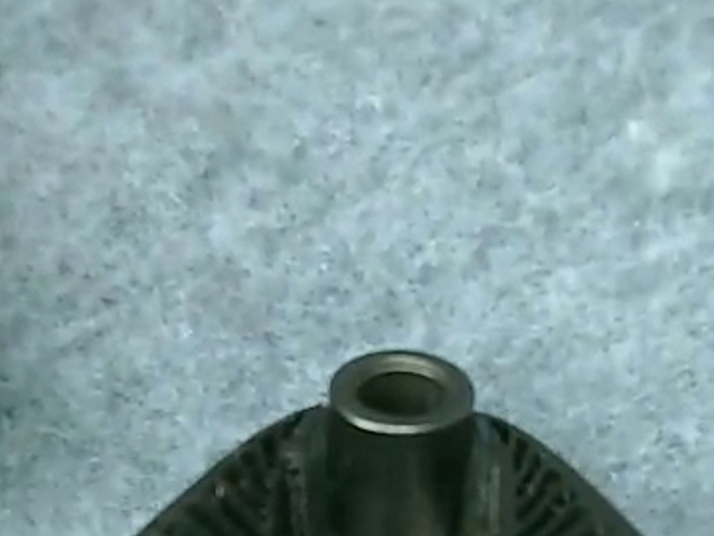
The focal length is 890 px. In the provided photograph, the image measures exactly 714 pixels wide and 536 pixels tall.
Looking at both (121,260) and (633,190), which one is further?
(121,260)

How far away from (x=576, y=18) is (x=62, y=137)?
0.087 metres

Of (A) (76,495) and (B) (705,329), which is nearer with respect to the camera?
(B) (705,329)

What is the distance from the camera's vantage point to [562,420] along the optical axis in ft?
0.468

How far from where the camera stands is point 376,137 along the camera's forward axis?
14.2 cm

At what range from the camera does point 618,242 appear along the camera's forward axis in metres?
0.135

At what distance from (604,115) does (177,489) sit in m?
0.098

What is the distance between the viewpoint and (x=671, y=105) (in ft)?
0.427

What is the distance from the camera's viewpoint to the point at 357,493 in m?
0.111

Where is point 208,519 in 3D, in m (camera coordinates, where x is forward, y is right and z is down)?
(0.099, -0.016, 0.027)

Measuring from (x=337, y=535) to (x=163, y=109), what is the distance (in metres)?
0.075

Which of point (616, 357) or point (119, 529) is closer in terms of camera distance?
point (616, 357)

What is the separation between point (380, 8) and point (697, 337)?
0.071 metres

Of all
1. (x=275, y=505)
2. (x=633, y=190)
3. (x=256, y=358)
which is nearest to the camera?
(x=275, y=505)

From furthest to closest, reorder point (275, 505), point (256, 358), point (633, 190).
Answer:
point (256, 358), point (633, 190), point (275, 505)

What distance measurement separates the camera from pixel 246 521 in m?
0.099

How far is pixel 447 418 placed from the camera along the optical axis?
0.355 feet

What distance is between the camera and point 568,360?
0.141 m

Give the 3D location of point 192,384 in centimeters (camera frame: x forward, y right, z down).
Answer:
(15.8, -2.8, 2.0)

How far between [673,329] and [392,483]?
2.17 inches

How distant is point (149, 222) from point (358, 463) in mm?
65

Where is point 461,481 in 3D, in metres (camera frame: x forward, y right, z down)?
(0.113, 0.013, 0.027)

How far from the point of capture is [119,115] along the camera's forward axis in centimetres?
15.2
